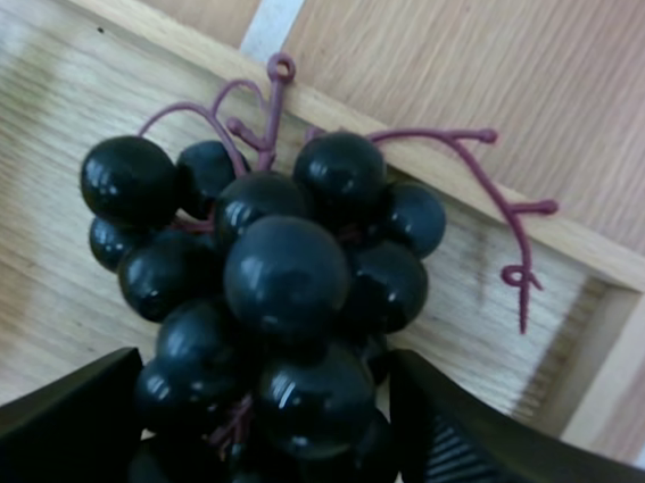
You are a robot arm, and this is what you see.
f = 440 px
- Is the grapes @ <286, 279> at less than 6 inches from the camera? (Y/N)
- Y.
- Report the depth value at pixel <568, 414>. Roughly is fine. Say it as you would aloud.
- Four inches.
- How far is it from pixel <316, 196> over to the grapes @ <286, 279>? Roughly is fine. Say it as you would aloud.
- One inch.
